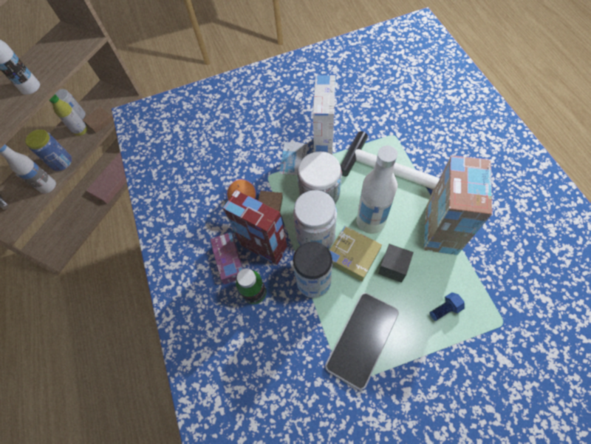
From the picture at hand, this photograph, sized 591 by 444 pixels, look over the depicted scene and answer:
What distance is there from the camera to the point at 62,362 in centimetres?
136.4

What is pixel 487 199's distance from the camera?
61.5 cm

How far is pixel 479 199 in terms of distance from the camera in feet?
2.022

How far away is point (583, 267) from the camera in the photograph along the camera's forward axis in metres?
0.737

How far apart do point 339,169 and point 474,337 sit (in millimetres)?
387

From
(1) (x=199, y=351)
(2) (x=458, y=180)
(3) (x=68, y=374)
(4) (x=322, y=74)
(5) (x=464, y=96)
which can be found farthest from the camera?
(3) (x=68, y=374)

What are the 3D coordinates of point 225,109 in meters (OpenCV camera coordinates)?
(-0.171, -0.276, 0.964)

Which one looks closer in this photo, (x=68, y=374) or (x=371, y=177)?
(x=371, y=177)

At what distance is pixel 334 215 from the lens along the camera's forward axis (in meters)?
0.691

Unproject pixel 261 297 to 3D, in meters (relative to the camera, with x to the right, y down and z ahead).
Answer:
(-0.064, 0.140, 0.728)

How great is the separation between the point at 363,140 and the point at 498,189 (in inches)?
11.78

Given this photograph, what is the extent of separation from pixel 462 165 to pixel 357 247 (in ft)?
0.774

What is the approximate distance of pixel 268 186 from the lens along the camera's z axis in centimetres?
86.0

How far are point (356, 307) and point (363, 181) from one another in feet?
0.755

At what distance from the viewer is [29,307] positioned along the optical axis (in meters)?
1.459

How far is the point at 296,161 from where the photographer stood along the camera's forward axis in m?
0.881

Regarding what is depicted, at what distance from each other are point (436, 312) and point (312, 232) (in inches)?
10.22

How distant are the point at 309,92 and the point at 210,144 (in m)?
0.275

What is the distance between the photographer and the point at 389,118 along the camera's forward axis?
3.015ft

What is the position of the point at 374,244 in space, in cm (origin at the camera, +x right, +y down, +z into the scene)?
(15.1, 4.3, 75.4)

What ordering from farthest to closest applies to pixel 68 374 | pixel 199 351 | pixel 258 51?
pixel 258 51
pixel 68 374
pixel 199 351

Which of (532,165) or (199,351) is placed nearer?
(199,351)
